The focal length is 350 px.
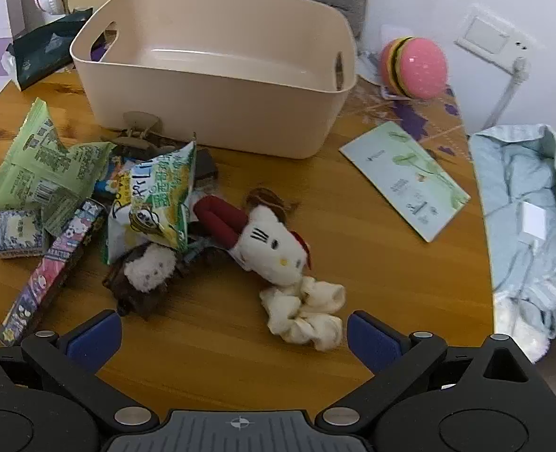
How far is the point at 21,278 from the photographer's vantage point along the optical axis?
281mm

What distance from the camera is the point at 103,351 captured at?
0.100m

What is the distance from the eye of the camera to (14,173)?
9.89 inches

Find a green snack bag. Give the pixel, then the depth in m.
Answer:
[48,165], 0.265 m

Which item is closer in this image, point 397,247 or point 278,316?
point 278,316

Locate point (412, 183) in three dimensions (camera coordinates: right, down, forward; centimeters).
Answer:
(16.9, -5.2, 42.1)

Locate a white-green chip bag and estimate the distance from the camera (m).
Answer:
(157, 198), 0.267 m

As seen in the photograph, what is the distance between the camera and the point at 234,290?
32.2cm

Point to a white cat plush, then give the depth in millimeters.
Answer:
(270, 250), 290 millimeters

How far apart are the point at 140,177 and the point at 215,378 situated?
182 millimetres

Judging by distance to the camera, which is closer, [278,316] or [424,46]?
[278,316]

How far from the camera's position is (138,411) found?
55 mm

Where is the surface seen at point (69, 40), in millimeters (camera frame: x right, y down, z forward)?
(-305, -283, 411)

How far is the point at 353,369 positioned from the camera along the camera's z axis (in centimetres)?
30.5

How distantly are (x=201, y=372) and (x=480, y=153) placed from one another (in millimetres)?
567

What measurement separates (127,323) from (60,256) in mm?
85

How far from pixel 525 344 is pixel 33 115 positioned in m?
0.679

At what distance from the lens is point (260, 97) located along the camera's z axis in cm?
31.0

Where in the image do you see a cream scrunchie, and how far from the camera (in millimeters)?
[303, 311], 297 millimeters

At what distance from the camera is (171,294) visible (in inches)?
12.12

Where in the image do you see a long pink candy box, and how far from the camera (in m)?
[53,274], 0.260 m

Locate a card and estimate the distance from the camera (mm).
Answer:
(407, 179), 422 mm

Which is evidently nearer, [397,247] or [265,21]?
[397,247]
